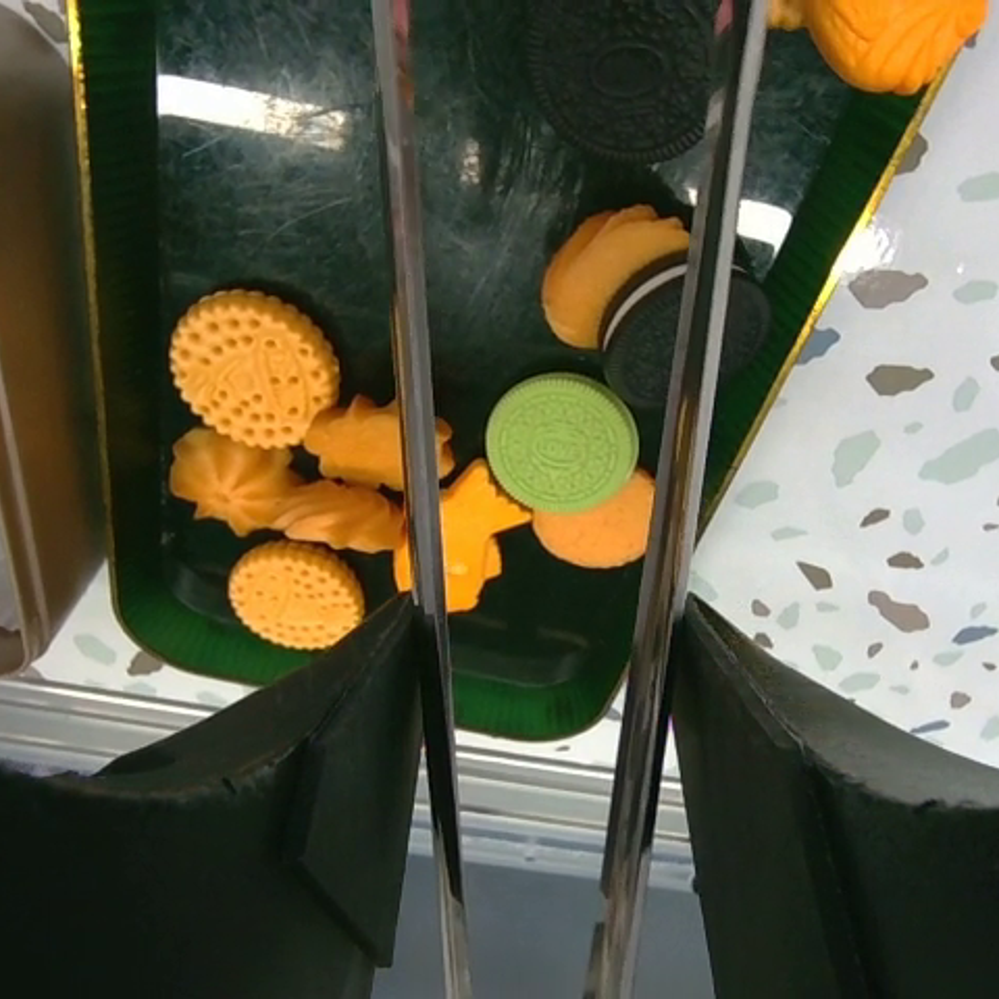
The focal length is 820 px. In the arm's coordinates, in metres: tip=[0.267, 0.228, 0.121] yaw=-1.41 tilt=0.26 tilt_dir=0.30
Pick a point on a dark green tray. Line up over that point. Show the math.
Dark green tray: pixel (202, 207)
Going straight down, the gripper lands at: (565, 363)
Gap right in the picture: about -0.095 m
Gap up in the picture: about 0.043 m
Picture right, in the arm's axes = (cos(yaw), sin(yaw)) = (cos(-1.41), sin(-1.41)) = (0.160, -0.987)
Picture up, in the arm's axes = (-sin(yaw), cos(yaw)) = (0.987, 0.160)
Move = gap right * picture right + gap up * picture up = -0.095 * (0.160, -0.987) + 0.043 * (0.987, 0.160) = (0.027, 0.101) m
New position = tip + move = (0.267, 0.228) + (0.027, 0.101) = (0.294, 0.329) m
Length of the move = sqrt(0.027^2 + 0.101^2) = 0.105 m
Lined up already (within 0.02 m)? 0.105 >= 0.02, so no
